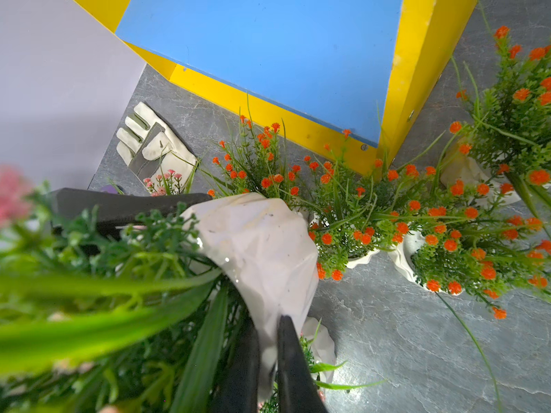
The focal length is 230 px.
depth of the spot at (517, 390)
I need it in cm. Number only. 28.0
depth of the spot at (467, 321)
I need it in cm. Number only. 30.1
depth of the spot at (106, 170)
I need it in cm. Number only. 54.9
depth of the spot at (220, 381)
I need it in cm. Number only. 6.8
